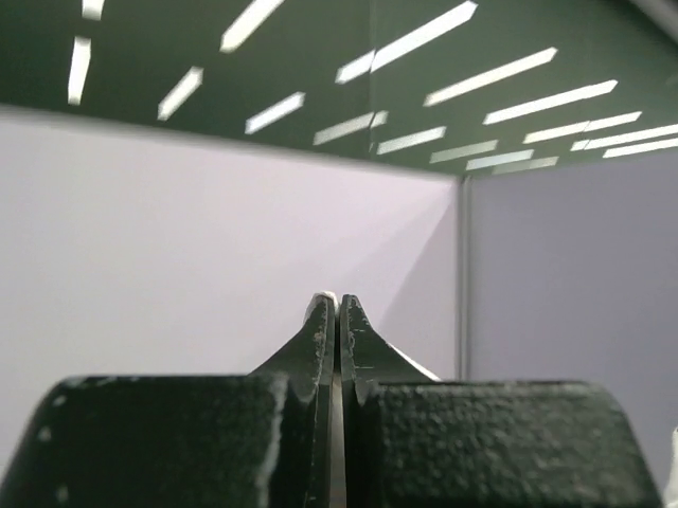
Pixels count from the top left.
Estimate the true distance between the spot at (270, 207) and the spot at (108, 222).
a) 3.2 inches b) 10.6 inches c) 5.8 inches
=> b)
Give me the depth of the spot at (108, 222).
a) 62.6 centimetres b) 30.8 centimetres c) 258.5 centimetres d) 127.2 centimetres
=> a)
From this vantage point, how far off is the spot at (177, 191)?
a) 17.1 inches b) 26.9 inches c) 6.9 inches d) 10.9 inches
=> b)
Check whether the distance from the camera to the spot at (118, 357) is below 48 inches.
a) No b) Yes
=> b)
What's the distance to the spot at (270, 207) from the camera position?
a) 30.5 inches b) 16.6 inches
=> a)
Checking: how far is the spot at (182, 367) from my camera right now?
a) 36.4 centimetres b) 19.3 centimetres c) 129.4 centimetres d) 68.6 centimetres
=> d)
